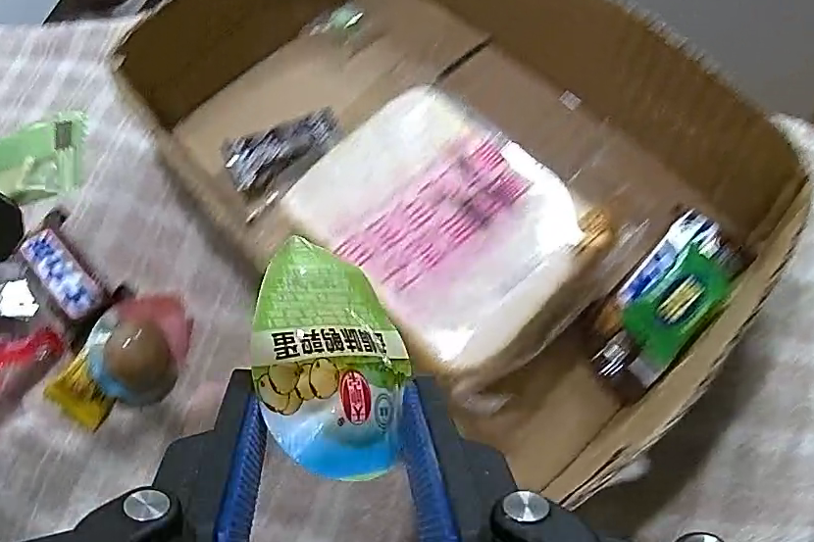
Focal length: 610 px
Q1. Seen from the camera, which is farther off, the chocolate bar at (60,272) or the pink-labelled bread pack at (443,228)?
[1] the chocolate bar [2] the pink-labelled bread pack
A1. [1]

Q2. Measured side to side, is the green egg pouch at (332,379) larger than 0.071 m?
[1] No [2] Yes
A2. [1]

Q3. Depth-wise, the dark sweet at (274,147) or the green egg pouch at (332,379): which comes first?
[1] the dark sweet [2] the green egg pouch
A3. [2]

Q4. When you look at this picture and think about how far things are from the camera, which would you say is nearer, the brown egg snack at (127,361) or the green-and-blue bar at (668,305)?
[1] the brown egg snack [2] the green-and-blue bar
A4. [2]

